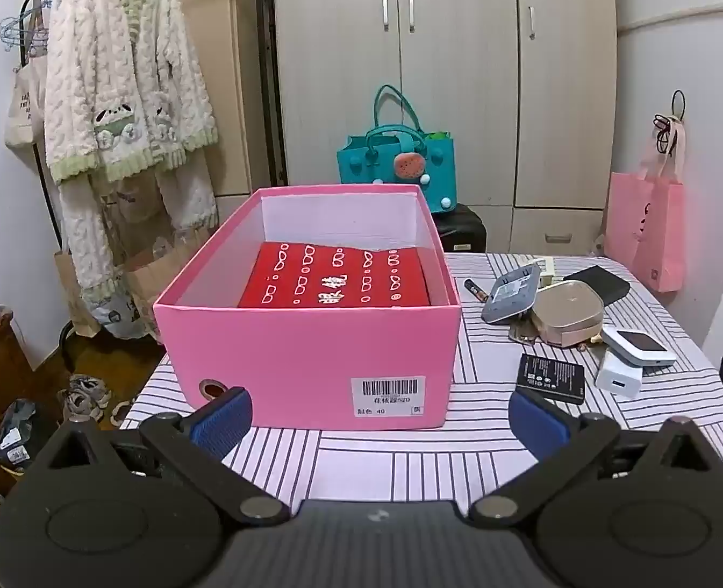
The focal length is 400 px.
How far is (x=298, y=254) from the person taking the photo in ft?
1.658

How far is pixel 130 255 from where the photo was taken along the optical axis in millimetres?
1441

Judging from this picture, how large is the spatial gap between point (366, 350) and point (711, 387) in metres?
0.366

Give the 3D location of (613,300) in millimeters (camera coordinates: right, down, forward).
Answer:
(319, 8, 437)

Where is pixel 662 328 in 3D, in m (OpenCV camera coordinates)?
(0.363, 0.041, 0.384)

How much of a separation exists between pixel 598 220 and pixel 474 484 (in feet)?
4.194

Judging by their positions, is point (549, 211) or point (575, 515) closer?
point (575, 515)

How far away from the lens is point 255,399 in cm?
28.5

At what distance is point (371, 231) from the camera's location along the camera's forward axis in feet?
1.670

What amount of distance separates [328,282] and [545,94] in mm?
1015

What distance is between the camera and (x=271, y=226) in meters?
0.516

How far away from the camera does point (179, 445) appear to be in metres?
0.076

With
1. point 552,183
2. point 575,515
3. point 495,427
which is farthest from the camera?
point 552,183

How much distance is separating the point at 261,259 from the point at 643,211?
0.958m

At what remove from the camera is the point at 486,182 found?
1.184 m

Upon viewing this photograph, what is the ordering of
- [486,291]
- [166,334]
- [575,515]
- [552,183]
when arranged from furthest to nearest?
1. [552,183]
2. [486,291]
3. [166,334]
4. [575,515]

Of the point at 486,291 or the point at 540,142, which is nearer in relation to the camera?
the point at 486,291

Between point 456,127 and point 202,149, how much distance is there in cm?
82.9

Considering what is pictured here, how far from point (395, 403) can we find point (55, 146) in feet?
3.147

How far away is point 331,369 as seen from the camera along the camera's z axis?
0.869 ft

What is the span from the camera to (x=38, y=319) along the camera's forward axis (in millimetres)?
1213

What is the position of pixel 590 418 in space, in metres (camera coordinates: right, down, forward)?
(0.056, 0.031, 0.084)

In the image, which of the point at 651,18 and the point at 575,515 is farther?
the point at 651,18
